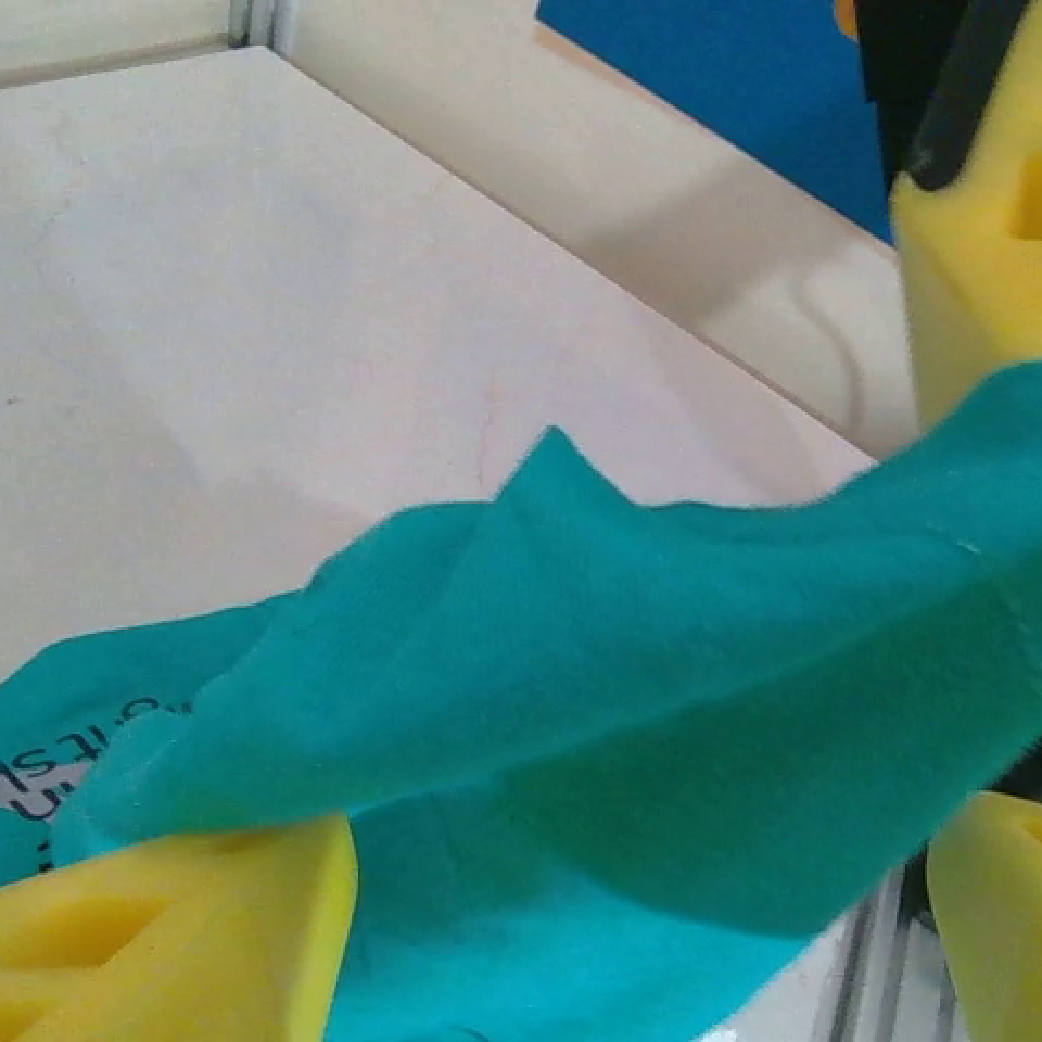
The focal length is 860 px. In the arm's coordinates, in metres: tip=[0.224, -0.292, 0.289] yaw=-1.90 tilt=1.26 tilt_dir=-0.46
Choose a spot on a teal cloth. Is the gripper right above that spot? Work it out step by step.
Teal cloth: pixel (624, 739)
Going straight down, the gripper lands at: (642, 837)
Offset right in the picture ≈ -0.011 m
Offset up in the picture ≈ -0.004 m
Picture right, in the arm's axes = (cos(yaw), sin(yaw)) = (cos(-1.90), sin(-1.90)) = (-0.323, -0.946)
Picture up, in the arm's axes = (-sin(yaw), cos(yaw)) = (0.946, -0.323)
Move = offset right * picture right + offset up * picture up = -0.011 * (-0.323, -0.946) + (-0.004) * (0.946, -0.323) = (0.000, 0.012) m
Target = tip + move = (0.224, -0.292) + (0.000, 0.012) = (0.224, -0.280) m
Length of the move = sqrt(0.000^2 + 0.012^2) = 0.012 m
Lined up (within 0.02 m)? 0.012 < 0.02, so yes
